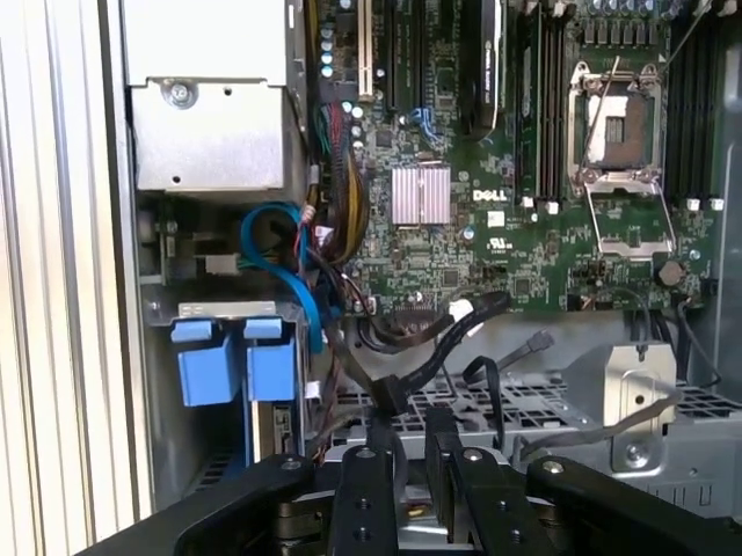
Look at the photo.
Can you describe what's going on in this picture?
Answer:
A black robotic gripper reaches into an open computer case from the bottom of the view. A green motherboard fills the upper right, with metal drive bays and blue plastic parts on the left. Loose cables run through the middle, and a ridged, pale metallic surface is visible at the far left.
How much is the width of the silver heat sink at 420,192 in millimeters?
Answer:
42 mm
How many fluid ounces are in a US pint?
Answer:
16 fluid ounces
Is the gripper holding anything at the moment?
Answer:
It's hard to tell, as dark cables lie right around the fingertips, but nothing is clearly gripped.
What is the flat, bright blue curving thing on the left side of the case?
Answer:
A blue cable
